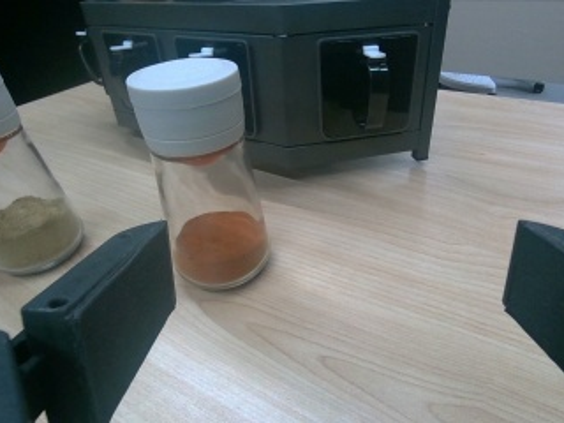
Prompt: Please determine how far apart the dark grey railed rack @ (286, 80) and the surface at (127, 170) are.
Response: 0.193 meters

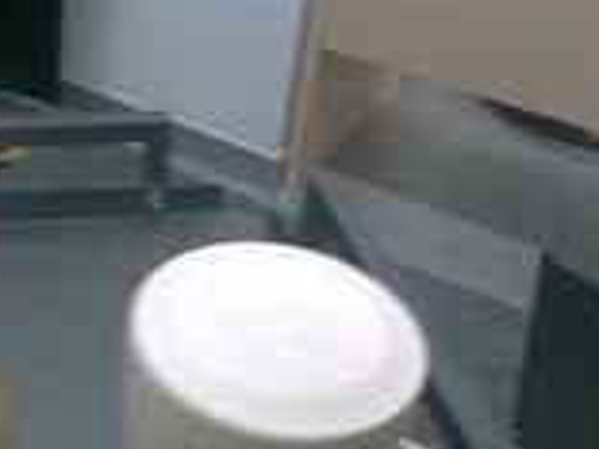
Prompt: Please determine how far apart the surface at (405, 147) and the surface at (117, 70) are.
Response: 0.733 meters

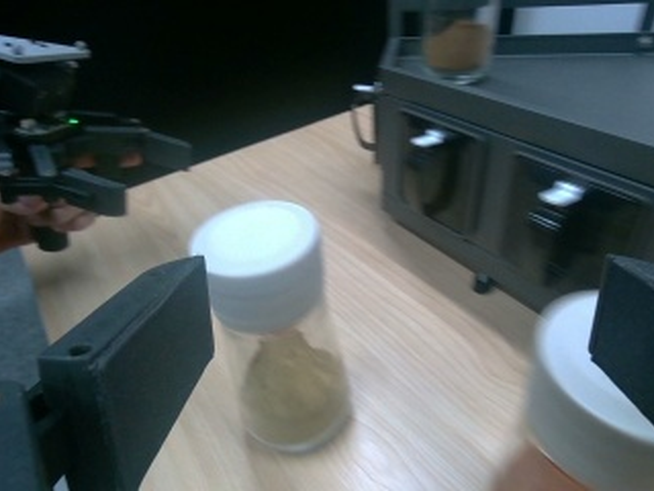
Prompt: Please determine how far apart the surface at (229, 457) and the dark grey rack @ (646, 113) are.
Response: 0.336 meters

